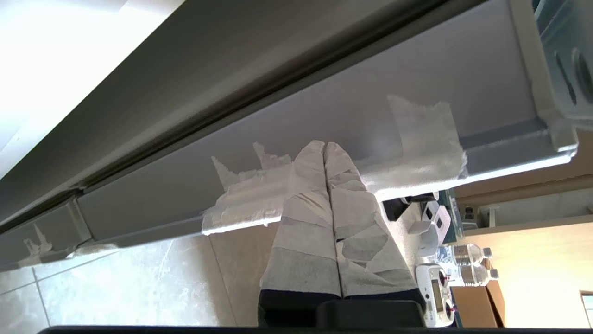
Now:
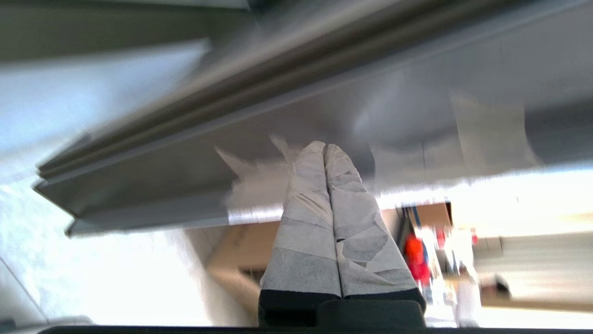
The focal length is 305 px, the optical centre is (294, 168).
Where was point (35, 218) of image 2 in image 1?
[99, 292]
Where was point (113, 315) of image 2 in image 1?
out of view
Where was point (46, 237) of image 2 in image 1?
[104, 312]
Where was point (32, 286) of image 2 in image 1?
out of view
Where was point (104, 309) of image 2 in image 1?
out of view
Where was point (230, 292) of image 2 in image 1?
out of view
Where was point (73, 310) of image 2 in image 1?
out of view
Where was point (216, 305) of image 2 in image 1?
out of view
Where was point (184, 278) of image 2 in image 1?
out of view
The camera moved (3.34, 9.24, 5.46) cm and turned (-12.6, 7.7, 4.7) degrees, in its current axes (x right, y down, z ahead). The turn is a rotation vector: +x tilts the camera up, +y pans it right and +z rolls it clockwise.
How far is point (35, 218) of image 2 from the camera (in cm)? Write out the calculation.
Match in image 1: (99, 292)
Lens distortion: small
Corrected for the turn = (99, 292) rotated by (12.6, -7.7, -4.7) degrees = (61, 244)
Disparity in x = 61 − 35 = 26 px
Pixels from centre = 61 − 294 = -233 px
Depth = (focal length × move right − pixels from centre × move ahead) ÷ disparity = (305 × 3.34 − (-233) × 5.46) ÷ 26 = (1018.7 − (-1272.18)) ÷ 26 = 2290.88 ÷ 26 = 88.1 cm
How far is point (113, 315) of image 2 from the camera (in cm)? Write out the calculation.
Match in image 1: out of view, so can't triangulate
Estimated depth ≈ 100.3 cm
